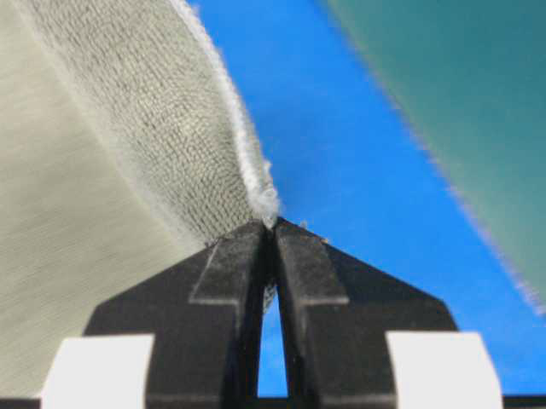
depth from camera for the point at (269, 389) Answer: Roughly 26.1 centimetres.
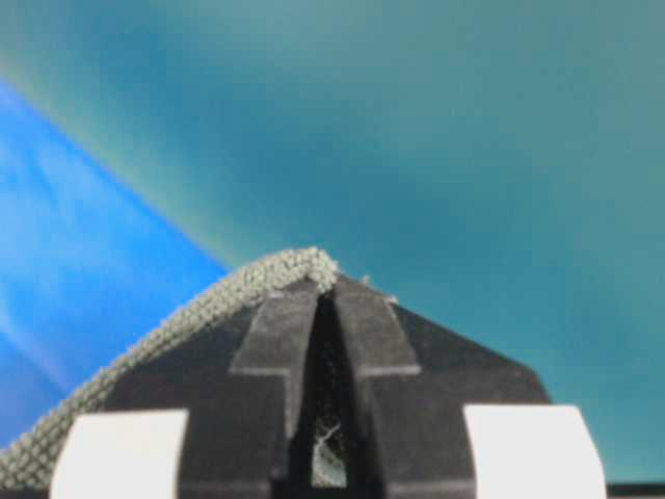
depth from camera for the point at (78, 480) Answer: Roughly 7.3 centimetres.
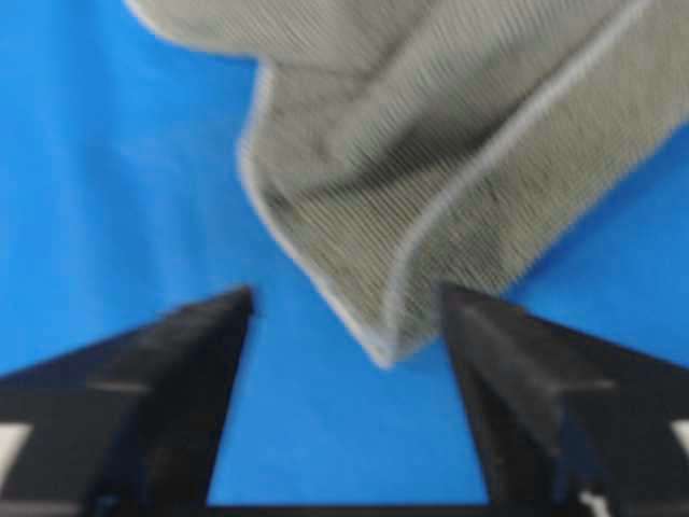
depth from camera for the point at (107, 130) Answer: Roughly 25.5 centimetres.
